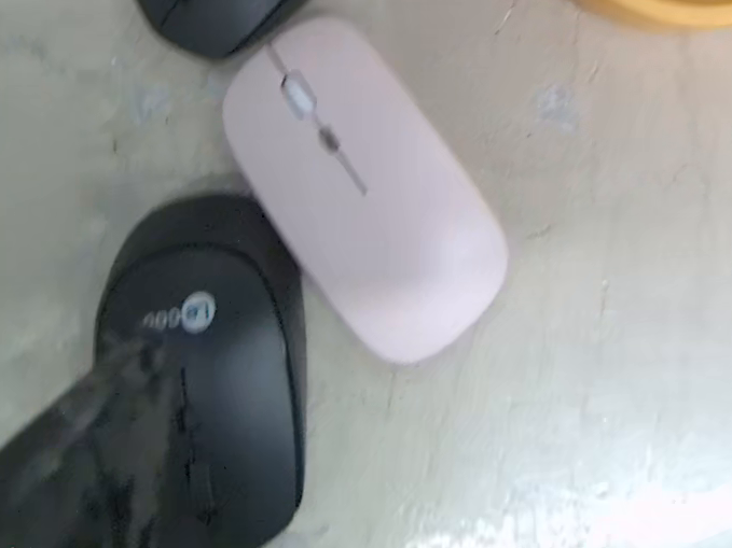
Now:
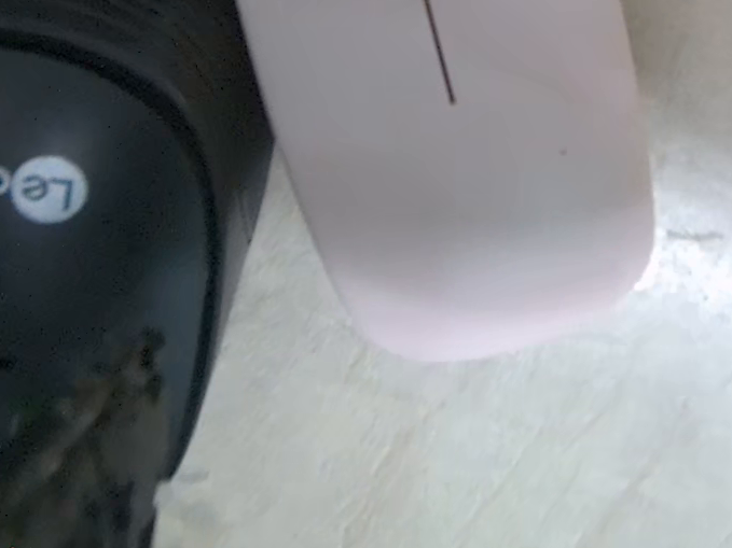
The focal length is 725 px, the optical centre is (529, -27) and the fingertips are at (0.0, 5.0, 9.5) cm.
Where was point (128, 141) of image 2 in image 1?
[226, 273]
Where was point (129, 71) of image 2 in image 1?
[221, 243]
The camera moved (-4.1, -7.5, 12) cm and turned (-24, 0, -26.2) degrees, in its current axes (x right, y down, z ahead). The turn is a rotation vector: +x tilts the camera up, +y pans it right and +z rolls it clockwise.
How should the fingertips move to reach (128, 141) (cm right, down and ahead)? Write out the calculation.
Match in image 1: (226, 273)
Lens distortion: small
Corrected for the turn = (226, 273) rotated by (24, 0, 26.2) degrees = (208, -191)
Disparity in y = -191 − 141 = -332 px
Pixels from centre = -191 − (-27) = -164 px
Depth = (focal length × move down − pixels from centre × move ahead) / disparity = (725 × (-7.5) − (-164) × 12) / (-332) = (-5437.5 − (-1968)) / (-332) = -3469.5 / (-332) = 10.5 cm
Right of the camera = (x − centre x) × depth / focal length = (128 − 529) × 10.5 / 725 = -5.8 cm
Down from the camera = (y − centre y) × depth / focal length = (141 − (-27)) × 10.5 / 725 = 2.4 cm
Offset = (right, down, depth) − fingertips = (-5.8, 2.4, 10.5) − (0.0, 5.0, 9.5) = (-5.8, -2.6, 1.0) cm
Between the fingers? no
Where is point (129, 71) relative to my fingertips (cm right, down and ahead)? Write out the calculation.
Match in image 1: (221, 243)
Lens distortion: small, but non-square pixels can throw off triangulation
Depth by eye ≈ 10.1 cm
Right of the camera = (x − centre x) × depth / focal length = (129 − 529) × 10.1 / 725 = -5.6 cm
Down from the camera = (y − centre y) × depth / focal length = (71 − (-27)) × 10.1 / 725 = 1.4 cm
Offset = (right, down, depth) − fingertips = (-5.6, 1.4, 10.1) − (0.0, 5.0, 9.5) = (-5.6, -3.6, 0.6) cm
Between the fingers? no
